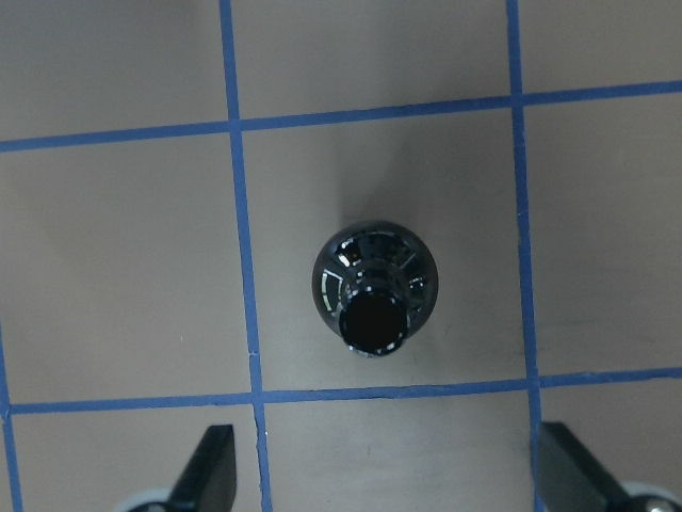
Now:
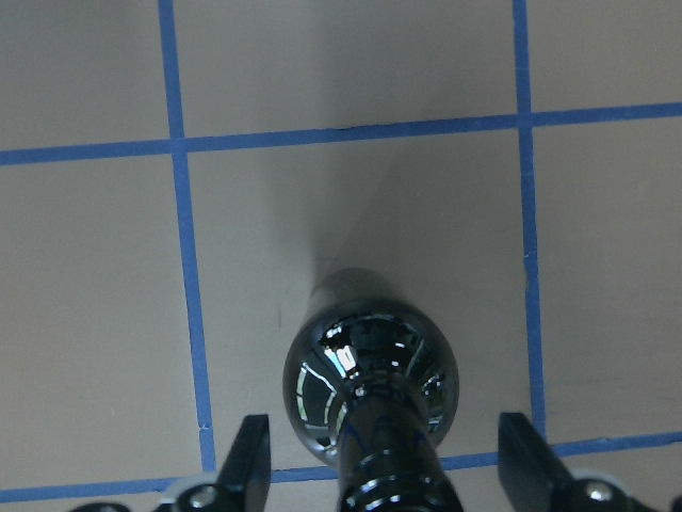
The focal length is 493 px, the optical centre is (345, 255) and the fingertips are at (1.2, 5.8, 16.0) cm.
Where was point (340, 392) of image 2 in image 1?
[346, 277]
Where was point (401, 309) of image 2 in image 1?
[401, 231]
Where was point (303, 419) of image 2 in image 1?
[329, 310]
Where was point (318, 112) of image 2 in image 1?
[346, 97]
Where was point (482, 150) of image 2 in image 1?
[480, 126]
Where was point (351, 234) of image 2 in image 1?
[372, 196]
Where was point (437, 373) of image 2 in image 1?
[421, 277]
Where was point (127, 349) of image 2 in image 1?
[193, 289]
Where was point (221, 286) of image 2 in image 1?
[267, 238]
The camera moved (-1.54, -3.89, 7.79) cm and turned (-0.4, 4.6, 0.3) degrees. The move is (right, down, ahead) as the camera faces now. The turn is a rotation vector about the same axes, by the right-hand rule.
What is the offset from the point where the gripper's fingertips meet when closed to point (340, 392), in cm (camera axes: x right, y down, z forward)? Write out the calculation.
In image 1: (346, 277)
Lens distortion: small
Without the rotation = (346, 277) rotated by (0.4, -4.6, -0.3) degrees = (306, 274)
Shift in y = 274 - 392 = -118 px
Pixels from centre = 274 - 255 = 19 px
Depth = (focal length * move down - pixels from centre * move ahead) / shift = (493 * (-3.89) - 19 * 7.79) / (-118) = (-1917.77 - 148.01) / (-118) = -2065.78 / (-118) = 17.5 cm
Right of the camera = (x - centre x) * depth / focal length = (340 - 345) * 17.5 / 493 = -0.2 cm
Down from the camera = (y - centre y) * depth / focal length = (392 - 255) * 17.5 / 493 = 4.9 cm
From the fingertips = (right, down, depth) - fingertips = (-0.2, 4.9, 17.5) - (1.2, 5.8, 16.0) = (-1.4, -0.9, 1.5) cm
Would closing now pinch that exact spot? no
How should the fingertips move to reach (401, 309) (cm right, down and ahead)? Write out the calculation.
In image 1: (401, 231)
Lens distortion: small
Without the rotation = (401, 231) rotated by (0.4, -4.6, -0.3) degrees = (361, 228)
Shift in y = 228 - 309 = -81 px
Pixels from centre = 228 - 255 = -27 px
Depth = (focal length * move down - pixels from centre * move ahead) / shift = (493 * (-3.89) - (-27) * 7.79) / (-81) = (-1917.77 - (-210.33)) / (-81) = -1707.44 / (-81) = 21.1 cm
Right of the camera = (x - centre x) * depth / focal length = (401 - 345) * 21.1 / 493 = 2.4 cm
Down from the camera = (y - centre y) * depth / focal length = (309 - 255) * 21.1 / 493 = 2.3 cm
From the fingertips = (right, down, depth) - fingertips = (2.4, 2.3, 21.1) - (1.2, 5.8, 16.0) = (1.2, -3.5, 5.1) cm
Would closing now pinch that exact spot? no
